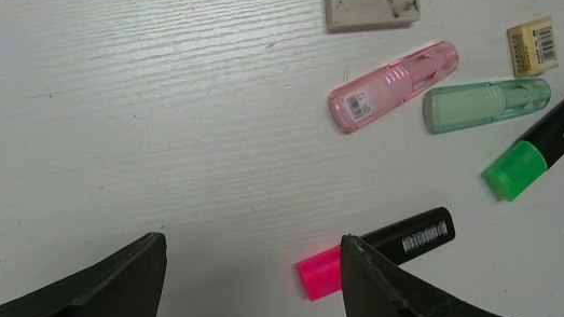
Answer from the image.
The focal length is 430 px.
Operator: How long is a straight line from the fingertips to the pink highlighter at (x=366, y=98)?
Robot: 5.5 in.
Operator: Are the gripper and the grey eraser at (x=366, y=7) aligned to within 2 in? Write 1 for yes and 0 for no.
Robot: 0
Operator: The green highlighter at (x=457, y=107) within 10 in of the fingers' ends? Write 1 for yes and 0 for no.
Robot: 1
